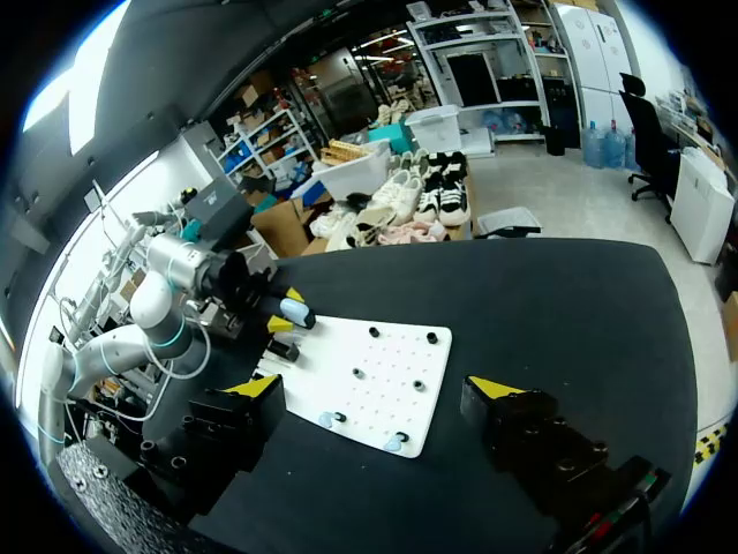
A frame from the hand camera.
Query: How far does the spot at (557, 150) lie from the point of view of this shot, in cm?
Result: roughly 175.0 cm
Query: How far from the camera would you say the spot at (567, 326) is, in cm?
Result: roughly 22.2 cm
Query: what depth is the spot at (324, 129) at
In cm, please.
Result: roughly 298.3 cm
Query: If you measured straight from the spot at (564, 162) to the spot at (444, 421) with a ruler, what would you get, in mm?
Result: roughly 2795 mm
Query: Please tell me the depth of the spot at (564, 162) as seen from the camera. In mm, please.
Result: roughly 1675 mm
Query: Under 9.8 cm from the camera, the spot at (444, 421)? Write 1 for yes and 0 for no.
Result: 0
